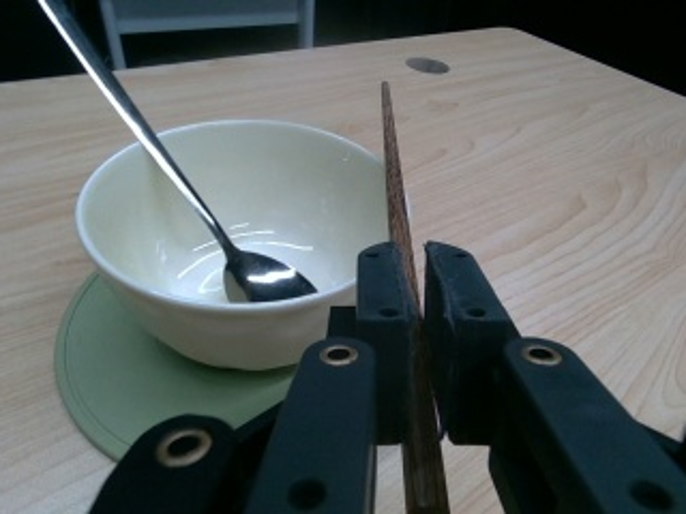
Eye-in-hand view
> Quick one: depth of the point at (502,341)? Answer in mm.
approximately 75 millimetres
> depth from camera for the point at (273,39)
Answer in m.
approximately 2.028 metres
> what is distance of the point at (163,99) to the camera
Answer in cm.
approximately 38.5 centimetres
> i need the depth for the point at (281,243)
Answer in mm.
approximately 242 millimetres
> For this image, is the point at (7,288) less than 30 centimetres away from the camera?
yes
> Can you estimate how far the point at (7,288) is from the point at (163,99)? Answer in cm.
approximately 21.6 centimetres
